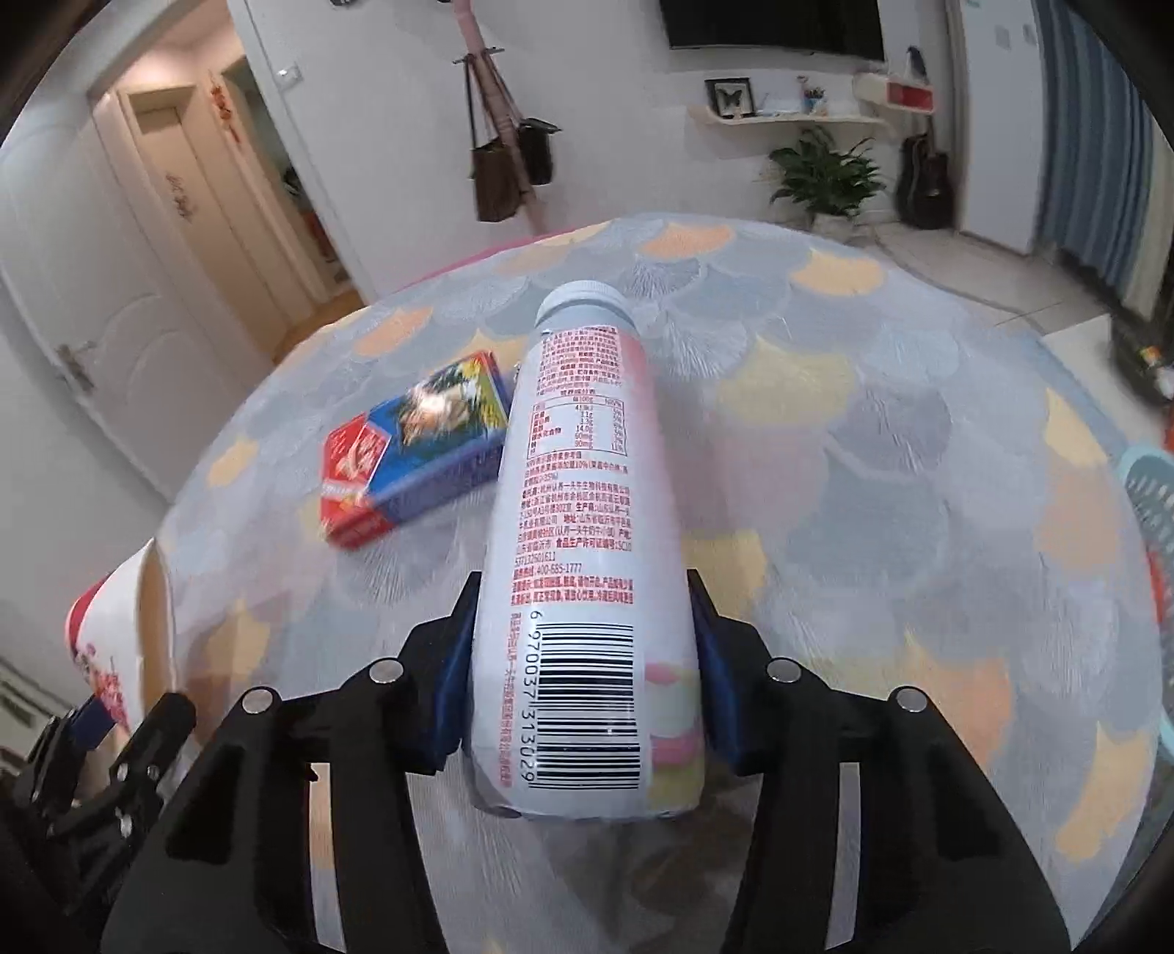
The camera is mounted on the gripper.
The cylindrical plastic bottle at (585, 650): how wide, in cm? 4 cm
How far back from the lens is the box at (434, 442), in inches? 6 in
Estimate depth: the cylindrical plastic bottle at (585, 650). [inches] 3 in
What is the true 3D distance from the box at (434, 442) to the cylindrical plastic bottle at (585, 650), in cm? 11 cm
